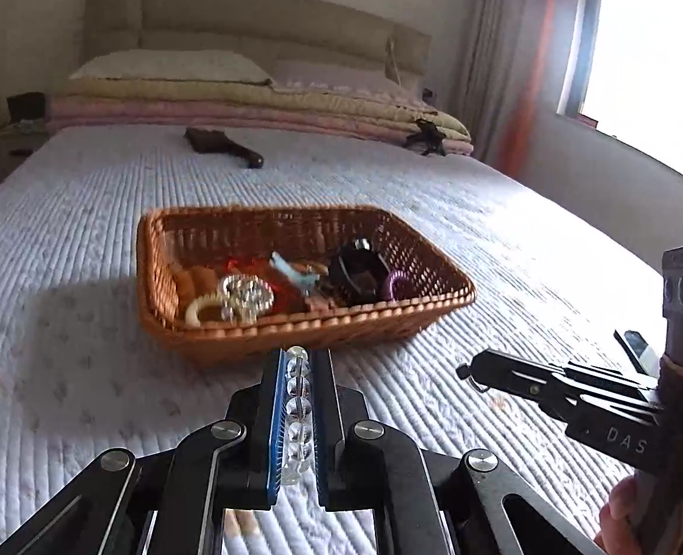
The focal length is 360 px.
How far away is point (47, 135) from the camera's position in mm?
1081

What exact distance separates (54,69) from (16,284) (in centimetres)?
173.6

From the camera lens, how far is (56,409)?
0.180 metres

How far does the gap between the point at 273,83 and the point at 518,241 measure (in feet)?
3.140

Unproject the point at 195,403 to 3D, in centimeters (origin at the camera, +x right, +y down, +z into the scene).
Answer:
(-9.9, 8.9, 22.8)

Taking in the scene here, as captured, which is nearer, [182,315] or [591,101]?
[182,315]

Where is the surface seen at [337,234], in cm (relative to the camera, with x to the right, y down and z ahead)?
(-0.4, -5.0, 42.4)

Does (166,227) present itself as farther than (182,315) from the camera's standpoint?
Yes

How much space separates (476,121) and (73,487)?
8.320ft

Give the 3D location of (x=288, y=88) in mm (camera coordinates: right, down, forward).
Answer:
(-174, -662, 1150)

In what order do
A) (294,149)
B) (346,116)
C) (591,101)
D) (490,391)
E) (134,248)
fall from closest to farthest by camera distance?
1. (490,391)
2. (134,248)
3. (294,149)
4. (346,116)
5. (591,101)

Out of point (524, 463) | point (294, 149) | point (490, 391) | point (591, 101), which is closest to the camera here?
point (524, 463)

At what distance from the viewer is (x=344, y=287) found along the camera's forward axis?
0.333m

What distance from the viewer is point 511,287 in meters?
0.503

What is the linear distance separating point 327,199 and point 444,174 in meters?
0.611

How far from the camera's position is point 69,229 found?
36.1 centimetres

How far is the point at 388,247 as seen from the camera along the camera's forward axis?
427mm

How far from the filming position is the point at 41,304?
0.819 ft

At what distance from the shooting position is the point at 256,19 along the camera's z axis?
138.4 cm

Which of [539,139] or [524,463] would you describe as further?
[539,139]

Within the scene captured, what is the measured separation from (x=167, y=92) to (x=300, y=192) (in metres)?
0.723

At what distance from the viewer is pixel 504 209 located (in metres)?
0.907

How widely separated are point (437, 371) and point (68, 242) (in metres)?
0.424
